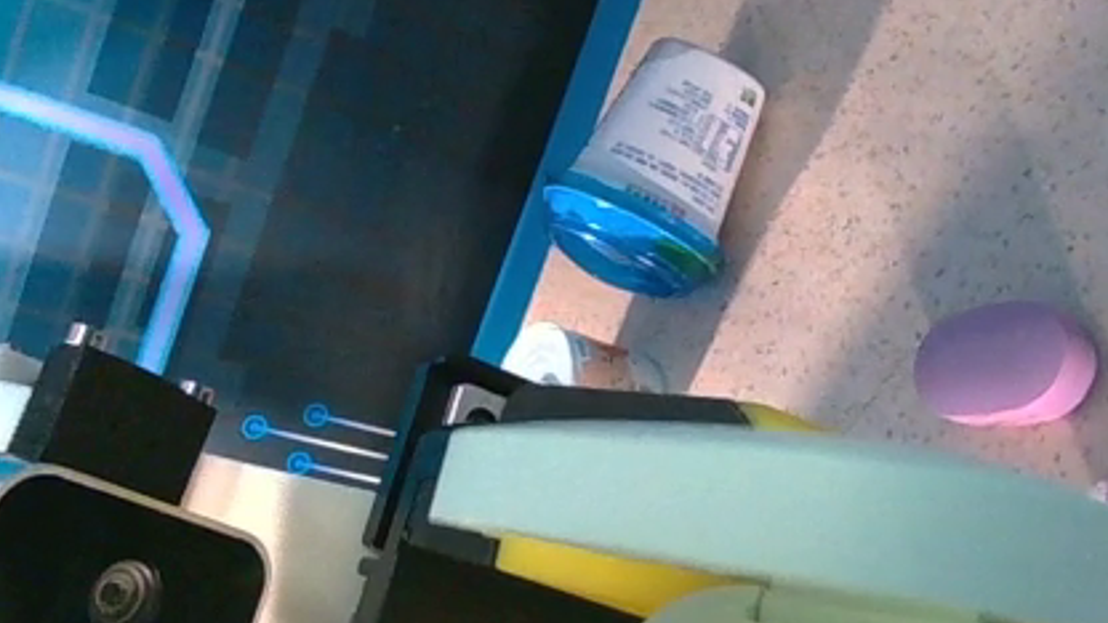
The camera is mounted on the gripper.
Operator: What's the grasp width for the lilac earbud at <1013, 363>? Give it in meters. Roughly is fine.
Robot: 0.06 m wide.
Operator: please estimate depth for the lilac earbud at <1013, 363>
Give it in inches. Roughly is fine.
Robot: Roughly 14 in from the viewpoint.
